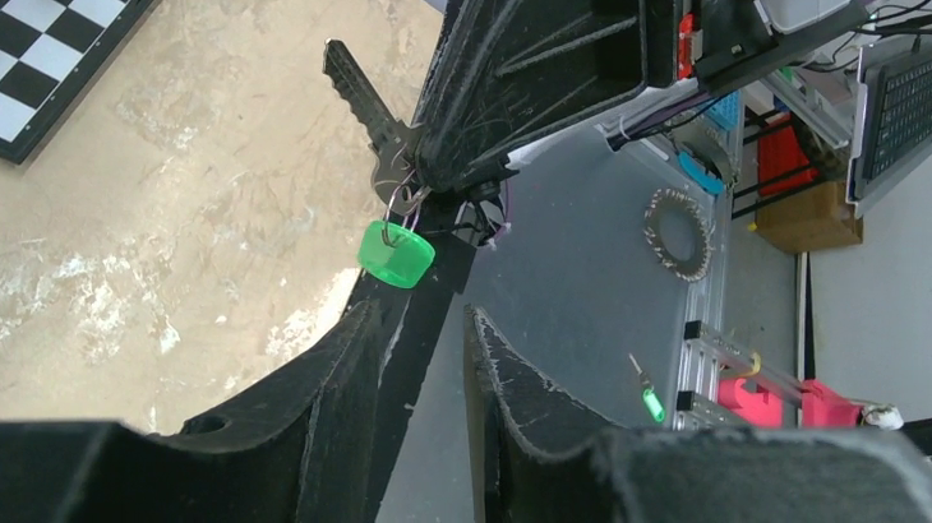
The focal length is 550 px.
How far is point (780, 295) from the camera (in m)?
2.50
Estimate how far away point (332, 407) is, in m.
0.08
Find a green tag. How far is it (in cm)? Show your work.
Position in the image: (398, 260)
Opposite edges: (382, 281), (407, 229)
Apparent size = √((407 - 382)² + (281 - 229)²) = 58 px
Real size ≈ 1.6 cm
Distance = focal length · real size / apparent size = 550 · 1.6 / 58 = 15.2 cm
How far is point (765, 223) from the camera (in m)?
2.52
